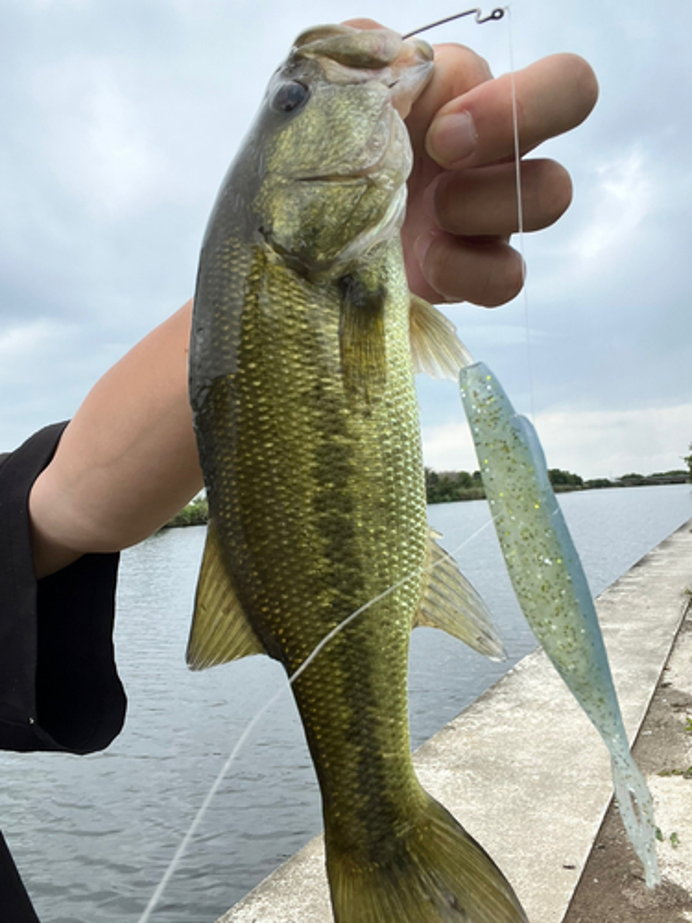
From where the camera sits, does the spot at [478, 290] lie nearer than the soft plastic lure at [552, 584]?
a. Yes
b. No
b

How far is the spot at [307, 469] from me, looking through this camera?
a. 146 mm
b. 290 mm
b

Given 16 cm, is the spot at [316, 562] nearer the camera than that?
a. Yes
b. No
b

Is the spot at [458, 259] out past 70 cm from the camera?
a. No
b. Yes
a

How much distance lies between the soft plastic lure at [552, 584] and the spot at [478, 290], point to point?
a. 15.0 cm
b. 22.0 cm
a

